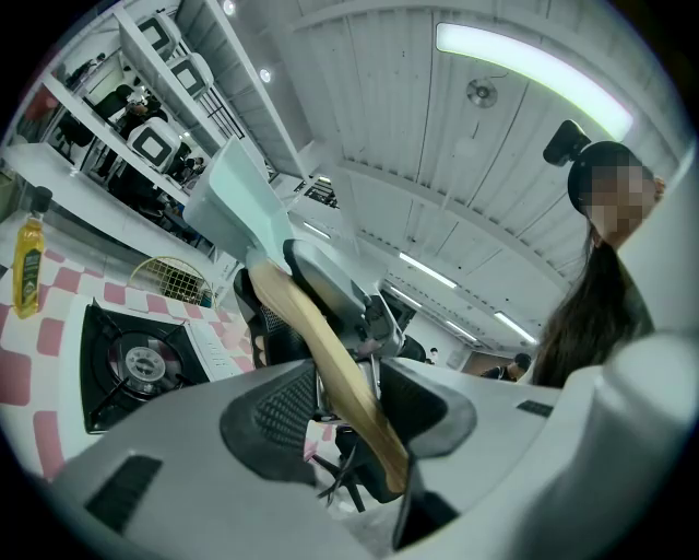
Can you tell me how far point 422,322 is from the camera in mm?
5478

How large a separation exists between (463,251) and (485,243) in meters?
0.475

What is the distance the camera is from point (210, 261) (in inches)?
57.63

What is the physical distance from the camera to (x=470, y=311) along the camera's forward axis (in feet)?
13.036

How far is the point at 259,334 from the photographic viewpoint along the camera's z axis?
4.65 inches

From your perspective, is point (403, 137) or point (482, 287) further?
point (482, 287)

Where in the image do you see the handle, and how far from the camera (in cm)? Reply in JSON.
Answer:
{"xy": [347, 377], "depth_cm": 8.0}

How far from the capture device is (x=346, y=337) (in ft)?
0.456

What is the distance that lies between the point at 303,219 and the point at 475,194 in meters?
5.045

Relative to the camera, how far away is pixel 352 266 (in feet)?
16.635

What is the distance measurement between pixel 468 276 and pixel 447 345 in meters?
3.533

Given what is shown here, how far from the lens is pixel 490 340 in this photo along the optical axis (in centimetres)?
442.0

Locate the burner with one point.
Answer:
(140, 361)

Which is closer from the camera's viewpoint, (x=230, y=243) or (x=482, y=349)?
(x=230, y=243)

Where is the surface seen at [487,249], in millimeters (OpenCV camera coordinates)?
(2095, -439, 2029)

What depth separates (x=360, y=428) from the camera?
0.235 feet

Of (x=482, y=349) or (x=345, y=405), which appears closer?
(x=345, y=405)

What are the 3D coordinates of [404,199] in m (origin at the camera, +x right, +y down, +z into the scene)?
(0.878, -1.236, 2.347)

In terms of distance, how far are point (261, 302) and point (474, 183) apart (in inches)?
87.16
